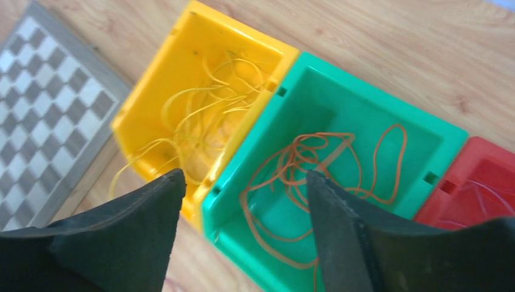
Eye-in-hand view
1. From the middle of the image, which direction, left or right, should a sideways sweep go so that it meets the red plastic bin seen at column 470, row 199 on its way to the border?
Right
2. For someone facing the lens head-on, which arm, right or left, would have to reach across their body to touch the red plastic bin seen at column 470, row 199?
Right
